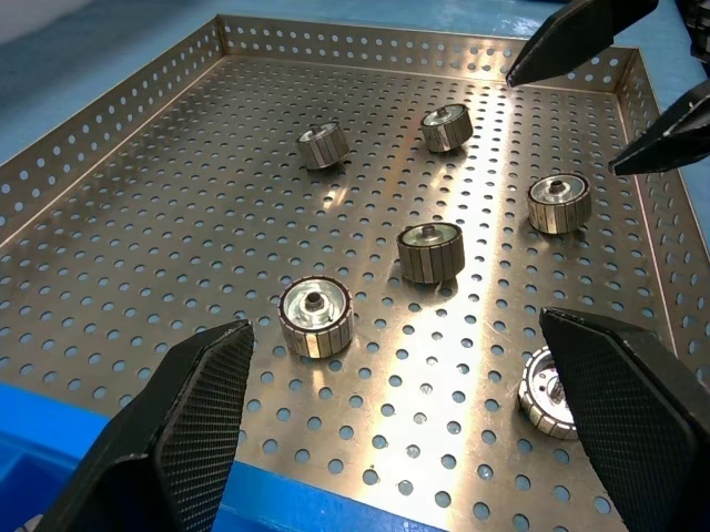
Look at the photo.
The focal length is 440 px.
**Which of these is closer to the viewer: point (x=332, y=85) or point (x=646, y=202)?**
The closer one is point (x=646, y=202).

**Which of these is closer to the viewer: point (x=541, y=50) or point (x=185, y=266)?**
The closer one is point (x=541, y=50).

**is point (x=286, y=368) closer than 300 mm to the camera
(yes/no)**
yes

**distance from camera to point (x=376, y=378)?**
It's roughly 206 mm from the lens.

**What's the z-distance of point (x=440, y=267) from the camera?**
Close to 235 mm.

